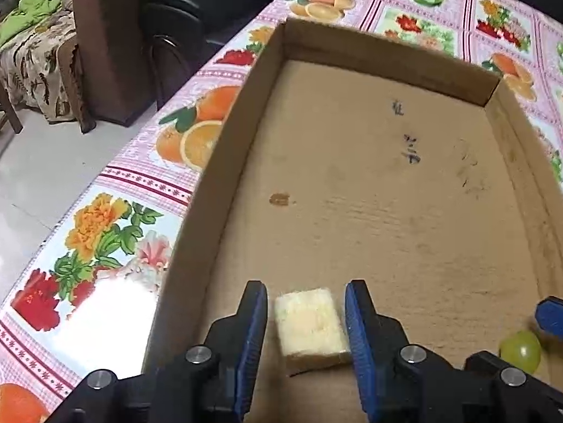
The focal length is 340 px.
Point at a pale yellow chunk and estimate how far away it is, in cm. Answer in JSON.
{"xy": [311, 332], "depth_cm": 11.4}
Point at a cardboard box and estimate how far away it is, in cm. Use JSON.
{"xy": [383, 162], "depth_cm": 21.0}
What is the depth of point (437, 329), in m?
0.15
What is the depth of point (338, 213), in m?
0.18
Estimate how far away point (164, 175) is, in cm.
18.6
